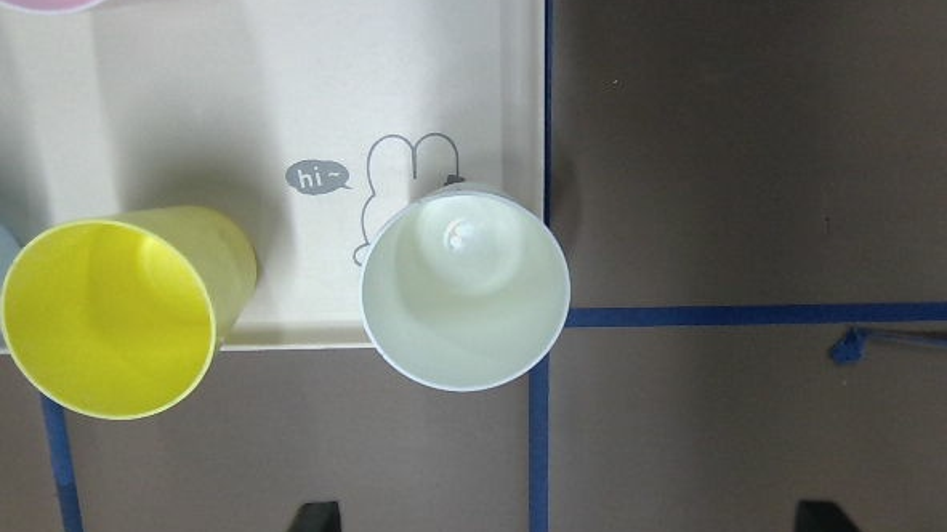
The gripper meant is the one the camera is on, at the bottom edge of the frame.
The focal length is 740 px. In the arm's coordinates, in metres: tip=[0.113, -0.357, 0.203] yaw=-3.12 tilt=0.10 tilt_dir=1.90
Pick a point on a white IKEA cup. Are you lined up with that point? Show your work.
White IKEA cup: pixel (465, 286)
Going straight down, the gripper lands at: (541, 334)
Gap right in the image ≈ -0.031 m
Gap up in the image ≈ 0.000 m
Image right, in the arm's axes = (cos(yaw), sin(yaw)) = (cos(-3.12), sin(-3.12)) = (-1.000, -0.022)
Image up, in the arm's axes = (-sin(yaw), cos(yaw)) = (0.022, -1.000)
Move = gap right * image right + gap up * image up = -0.031 * (-1.000, -0.022) + 0.000 * (0.022, -1.000) = (0.031, 0.001) m
New position = tip + move = (0.113, -0.357) + (0.031, 0.001) = (0.144, -0.356) m
Length of the move = sqrt(0.031^2 + 0.001^2) = 0.031 m
Lined up (within 0.02 m)? 0.031 >= 0.02, so no
